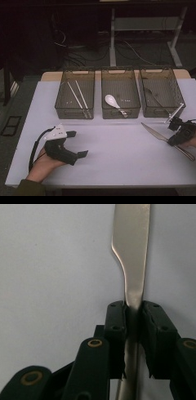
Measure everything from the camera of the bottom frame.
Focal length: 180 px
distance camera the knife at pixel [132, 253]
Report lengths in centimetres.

It's 10.1 cm away.

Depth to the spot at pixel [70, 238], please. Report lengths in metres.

I'd estimate 0.107 m.

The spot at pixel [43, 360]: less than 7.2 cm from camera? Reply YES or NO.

NO

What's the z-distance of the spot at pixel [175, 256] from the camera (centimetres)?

That's 9.8 cm.

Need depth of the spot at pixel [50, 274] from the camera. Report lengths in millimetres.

Close to 111 mm.

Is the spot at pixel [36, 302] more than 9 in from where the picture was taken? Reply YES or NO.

NO

